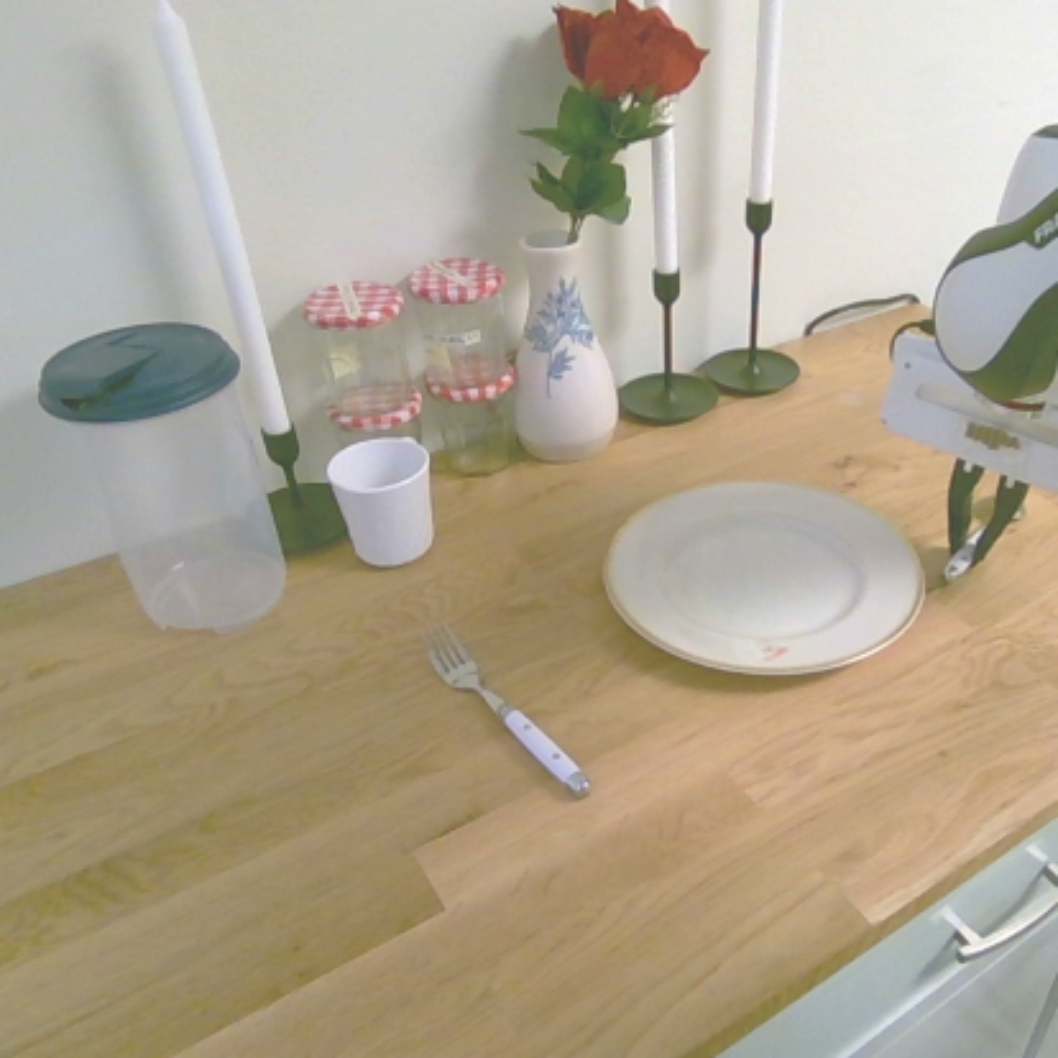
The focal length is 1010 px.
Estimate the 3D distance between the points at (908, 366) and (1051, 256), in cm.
25.8
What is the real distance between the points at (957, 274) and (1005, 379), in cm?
6.8
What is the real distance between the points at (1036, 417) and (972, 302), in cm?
19.6
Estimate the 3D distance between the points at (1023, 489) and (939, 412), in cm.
8.7
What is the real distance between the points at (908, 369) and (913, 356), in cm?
1.1
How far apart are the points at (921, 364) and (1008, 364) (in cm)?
21.1
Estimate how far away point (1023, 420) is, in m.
0.741
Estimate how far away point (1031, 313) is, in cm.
53.6
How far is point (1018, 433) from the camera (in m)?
0.746
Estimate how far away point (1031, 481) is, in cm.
75.9
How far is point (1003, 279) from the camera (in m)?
0.548
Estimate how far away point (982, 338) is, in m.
0.566
